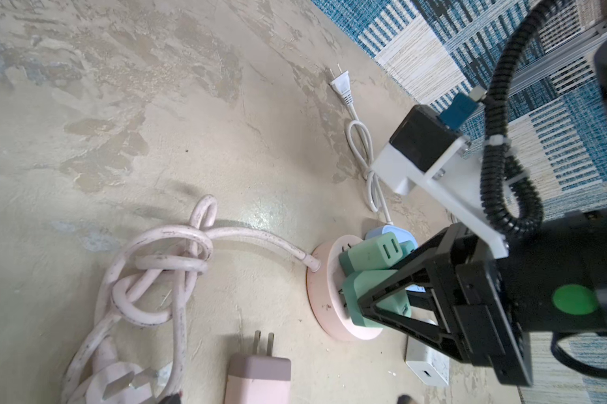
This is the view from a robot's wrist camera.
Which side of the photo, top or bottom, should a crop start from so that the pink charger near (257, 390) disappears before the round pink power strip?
bottom
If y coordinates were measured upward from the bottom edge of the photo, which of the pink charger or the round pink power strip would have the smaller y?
the pink charger
